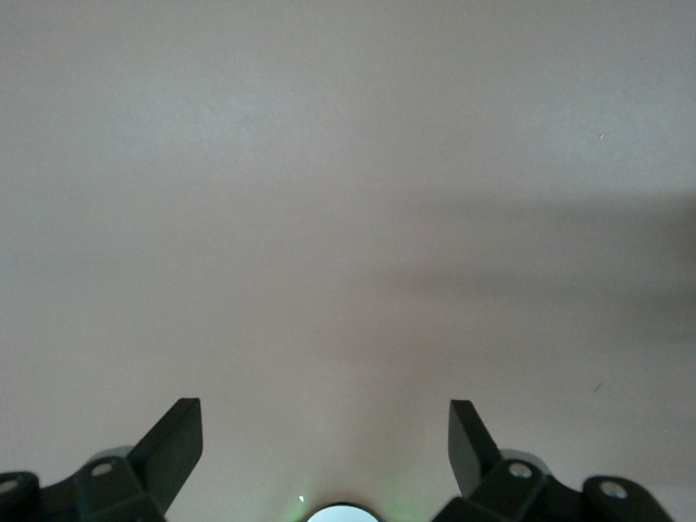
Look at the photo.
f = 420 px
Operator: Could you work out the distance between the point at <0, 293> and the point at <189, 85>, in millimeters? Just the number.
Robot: 440
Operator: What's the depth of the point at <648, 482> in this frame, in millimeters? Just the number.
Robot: 694
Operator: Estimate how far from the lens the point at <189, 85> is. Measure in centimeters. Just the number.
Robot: 56.5
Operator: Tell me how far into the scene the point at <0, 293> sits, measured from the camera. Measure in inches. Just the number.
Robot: 25.5
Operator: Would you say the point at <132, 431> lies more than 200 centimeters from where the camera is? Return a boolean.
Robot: false
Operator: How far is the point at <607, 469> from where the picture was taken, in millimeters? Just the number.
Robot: 691
